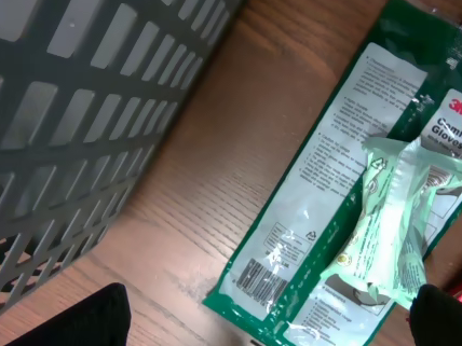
<question>Am I, at my fingertips, closer than 40 centimetres to the green packet at pixel (378, 265)?</question>
<answer>yes</answer>
<question>Am I, at my fingertips, closer than 22 centimetres to the slatted grey basket at pixel (62, 65)?</question>
<answer>yes</answer>
